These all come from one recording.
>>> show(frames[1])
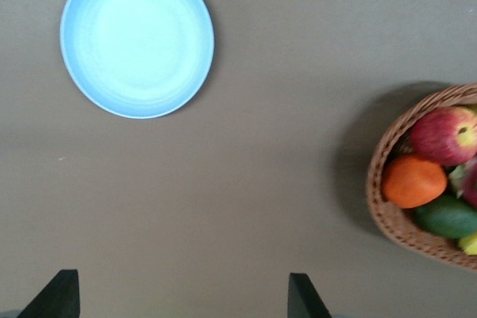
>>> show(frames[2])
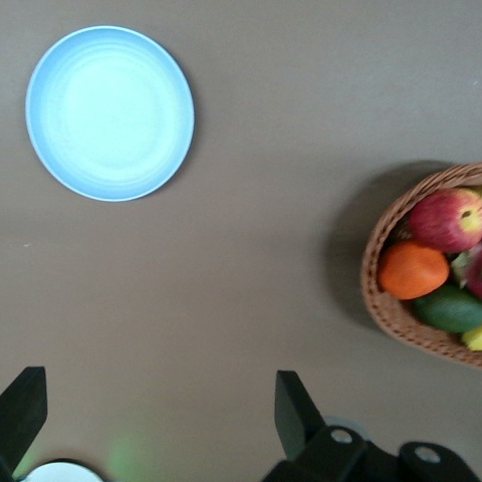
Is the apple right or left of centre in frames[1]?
Right
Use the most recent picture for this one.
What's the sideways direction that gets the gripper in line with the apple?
Right
